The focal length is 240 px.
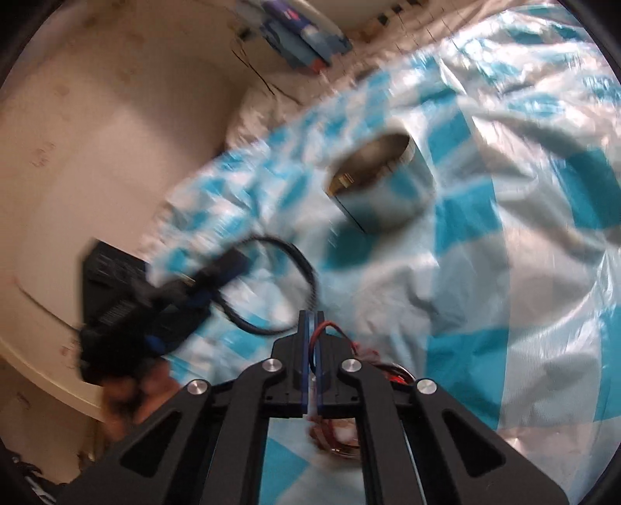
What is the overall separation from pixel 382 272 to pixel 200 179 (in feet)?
1.83

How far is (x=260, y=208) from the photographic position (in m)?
0.38

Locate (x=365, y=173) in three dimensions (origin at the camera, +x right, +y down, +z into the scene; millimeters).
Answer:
(57, -93, 240)

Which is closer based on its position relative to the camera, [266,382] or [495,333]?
[266,382]

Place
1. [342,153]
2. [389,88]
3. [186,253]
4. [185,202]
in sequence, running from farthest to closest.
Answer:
1. [185,202]
2. [186,253]
3. [389,88]
4. [342,153]

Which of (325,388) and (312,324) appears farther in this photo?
(312,324)

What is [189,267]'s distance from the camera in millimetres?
448

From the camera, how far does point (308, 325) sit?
11.1 centimetres

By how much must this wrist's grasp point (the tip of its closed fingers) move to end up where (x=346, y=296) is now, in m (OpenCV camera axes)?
(0.027, -0.008, 0.058)

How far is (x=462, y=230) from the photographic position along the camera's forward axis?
135 mm

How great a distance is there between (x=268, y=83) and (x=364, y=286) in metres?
0.87

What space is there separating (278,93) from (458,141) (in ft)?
2.49

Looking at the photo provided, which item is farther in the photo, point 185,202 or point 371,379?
point 185,202

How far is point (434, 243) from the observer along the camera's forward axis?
156mm

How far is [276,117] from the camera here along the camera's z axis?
0.70 metres

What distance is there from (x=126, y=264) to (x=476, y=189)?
31.4cm

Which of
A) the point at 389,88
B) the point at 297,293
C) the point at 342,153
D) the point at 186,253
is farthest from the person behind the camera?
the point at 186,253

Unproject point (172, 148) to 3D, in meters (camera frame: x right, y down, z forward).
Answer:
(-0.565, -0.454, 0.765)

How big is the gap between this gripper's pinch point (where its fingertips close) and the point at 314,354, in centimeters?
3.7

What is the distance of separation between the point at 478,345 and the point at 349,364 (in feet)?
0.26

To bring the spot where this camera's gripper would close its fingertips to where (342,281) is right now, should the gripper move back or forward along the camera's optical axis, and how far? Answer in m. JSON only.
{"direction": "forward", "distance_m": 0.071}

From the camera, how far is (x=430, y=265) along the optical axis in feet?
0.48

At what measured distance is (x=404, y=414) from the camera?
0.211 ft

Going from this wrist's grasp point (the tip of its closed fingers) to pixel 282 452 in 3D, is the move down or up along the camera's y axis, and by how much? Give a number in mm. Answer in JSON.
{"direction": "down", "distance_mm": 116}

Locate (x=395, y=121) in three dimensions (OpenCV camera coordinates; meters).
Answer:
(0.114, -0.189, 0.271)

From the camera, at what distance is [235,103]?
0.96m

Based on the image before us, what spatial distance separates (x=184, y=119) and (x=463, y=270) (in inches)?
43.97
